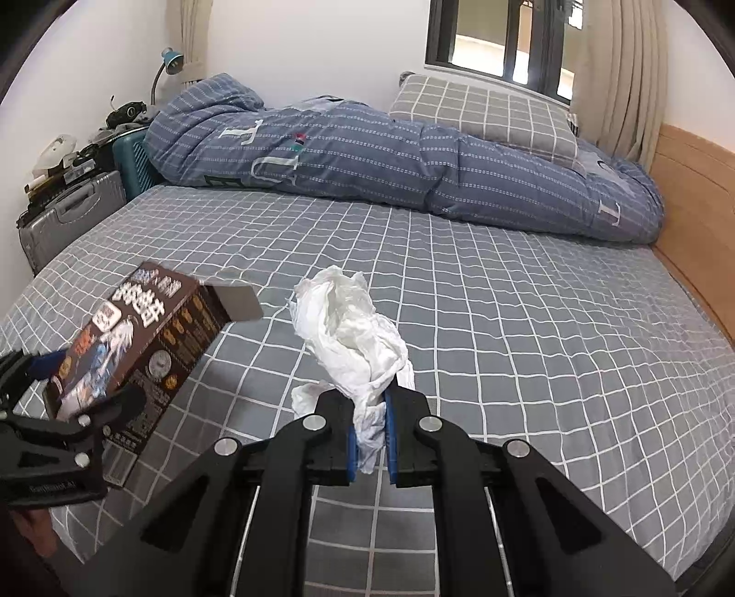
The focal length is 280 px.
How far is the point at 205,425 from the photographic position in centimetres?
21.3

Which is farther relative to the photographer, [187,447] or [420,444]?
[187,447]

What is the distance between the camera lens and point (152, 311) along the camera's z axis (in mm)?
132

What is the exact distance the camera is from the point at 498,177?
1.924 ft

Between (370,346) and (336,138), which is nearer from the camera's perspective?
(370,346)

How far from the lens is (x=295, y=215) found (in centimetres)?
60.5

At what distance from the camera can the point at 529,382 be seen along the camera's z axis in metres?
0.283

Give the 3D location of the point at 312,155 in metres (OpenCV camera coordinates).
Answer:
(-0.151, -0.350, 0.618)

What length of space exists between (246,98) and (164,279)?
3.341 feet

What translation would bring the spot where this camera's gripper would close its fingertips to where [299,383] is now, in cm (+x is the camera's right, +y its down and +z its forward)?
(-7.5, 4.7, 13.5)

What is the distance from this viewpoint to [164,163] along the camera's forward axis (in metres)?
0.691

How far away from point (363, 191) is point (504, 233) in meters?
0.366

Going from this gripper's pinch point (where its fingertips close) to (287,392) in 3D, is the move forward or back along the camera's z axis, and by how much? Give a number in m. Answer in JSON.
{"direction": "forward", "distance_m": 0.125}

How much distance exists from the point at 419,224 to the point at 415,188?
90 mm

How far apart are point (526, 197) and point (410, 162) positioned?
297 millimetres

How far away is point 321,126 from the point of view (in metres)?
0.604

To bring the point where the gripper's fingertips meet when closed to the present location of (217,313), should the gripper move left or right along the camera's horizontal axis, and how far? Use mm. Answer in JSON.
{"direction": "left", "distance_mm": 103}

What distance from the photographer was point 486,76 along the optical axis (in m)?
0.791

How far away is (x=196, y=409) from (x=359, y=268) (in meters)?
0.316

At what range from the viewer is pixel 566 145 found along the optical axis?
1.919 feet

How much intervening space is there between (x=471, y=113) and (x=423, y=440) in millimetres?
901

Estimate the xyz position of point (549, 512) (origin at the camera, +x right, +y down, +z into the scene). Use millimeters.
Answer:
(42, 51, 43)

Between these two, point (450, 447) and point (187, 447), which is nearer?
point (450, 447)

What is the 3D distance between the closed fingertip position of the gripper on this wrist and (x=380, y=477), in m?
0.129

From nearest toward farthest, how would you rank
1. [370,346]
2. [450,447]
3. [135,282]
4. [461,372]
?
[450,447], [370,346], [135,282], [461,372]

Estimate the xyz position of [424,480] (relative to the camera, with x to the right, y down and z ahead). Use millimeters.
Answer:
(13, 47, 62)

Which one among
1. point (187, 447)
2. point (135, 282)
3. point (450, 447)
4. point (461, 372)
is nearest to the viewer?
point (450, 447)
